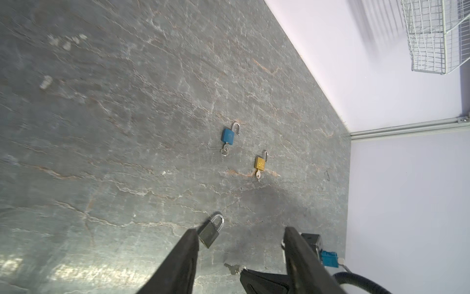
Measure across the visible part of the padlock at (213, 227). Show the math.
Physical span ≈ 5.4 cm
Endpoints: (202, 242), (222, 216)
Span in the image = √((222 - 202)² + (242 - 216)²) = 33 px
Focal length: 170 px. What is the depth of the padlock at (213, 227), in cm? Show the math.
Distance from the camera = focal length · physical span / span in the image = 170 · 5.4 / 33 = 27.8 cm
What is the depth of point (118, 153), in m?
0.220
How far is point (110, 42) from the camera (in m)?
0.226
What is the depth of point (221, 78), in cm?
34.2
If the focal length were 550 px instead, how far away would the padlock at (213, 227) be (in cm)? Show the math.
Distance from the camera = focal length · physical span / span in the image = 550 · 5.4 / 33 = 90.0 cm
